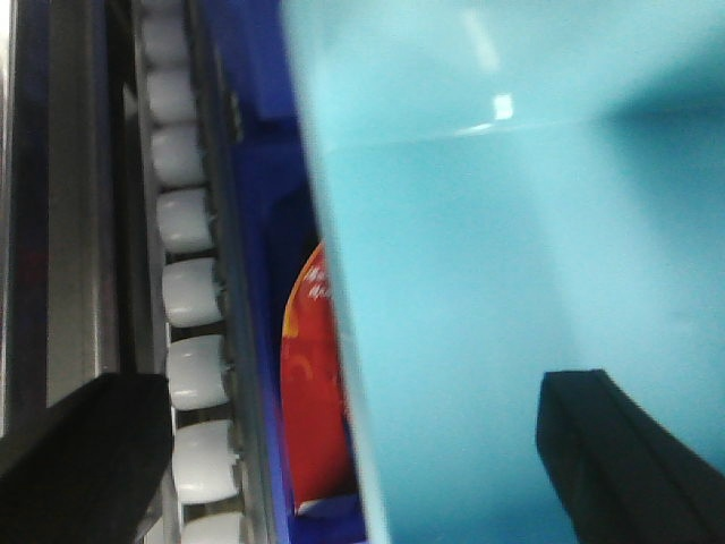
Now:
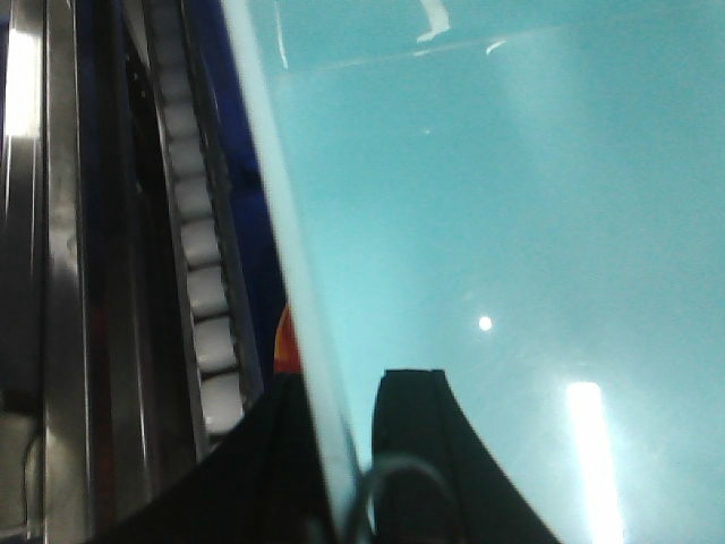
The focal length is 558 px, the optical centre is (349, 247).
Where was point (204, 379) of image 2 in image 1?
[185, 515]
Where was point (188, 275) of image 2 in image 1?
[169, 348]
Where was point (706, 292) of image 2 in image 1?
out of view
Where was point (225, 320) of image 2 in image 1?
[221, 427]
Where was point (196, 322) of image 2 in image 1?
[178, 422]
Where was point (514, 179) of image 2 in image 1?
out of view
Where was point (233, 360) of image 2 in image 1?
[229, 496]
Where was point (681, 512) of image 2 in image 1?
out of view
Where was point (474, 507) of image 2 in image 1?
on the gripper
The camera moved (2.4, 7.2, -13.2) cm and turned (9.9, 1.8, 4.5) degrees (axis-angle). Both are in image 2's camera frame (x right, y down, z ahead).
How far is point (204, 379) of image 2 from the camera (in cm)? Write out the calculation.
Same point in image 1: (185, 515)
Lens distortion: small
Without the rotation = (185, 515) rotated by (-9.9, -1.8, -4.5) degrees = (175, 664)
Disparity in y = 664 - 379 = 285 px
Pixels from centre = 664 - 247 = 417 px
Depth = (focal length * move down - pixels from centre * move ahead) / disparity = (558 * 7.2 - 417 * (-13.2)) / 285 = (4017.6 - (-5504.4)) / 285 = 9522 / 285 = 33.4 cm
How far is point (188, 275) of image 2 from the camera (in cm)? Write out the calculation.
Same point in image 1: (169, 348)
Lens distortion: small
Without the rotation = (169, 348) rotated by (-9.9, -1.8, -4.5) degrees = (153, 469)
Disparity in y = 469 - 275 = 194 px
Pixels from centre = 469 - 247 = 222 px
Depth = (focal length * move down - pixels from centre * move ahead) / disparity = (558 * 7.2 - 222 * (-13.2)) / 194 = (4017.6 - (-2930.4)) / 194 = 6948 / 194 = 35.8 cm
